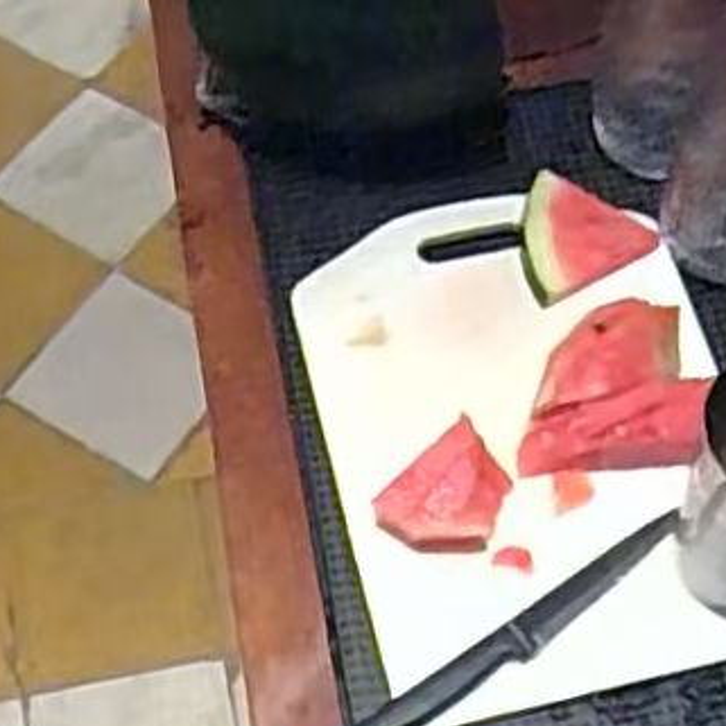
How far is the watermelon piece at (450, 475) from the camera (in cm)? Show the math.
Edge pixels: (381, 529), (481, 436)
True size ≈ 6.8 cm
Size in the image = √((481 - 381)² + (529 - 436)²) = 137 px
Focal length ≈ 1370 px
Distance = focal length · true size / size in the image = 1370 · 6.8 / 137 = 68.0 cm
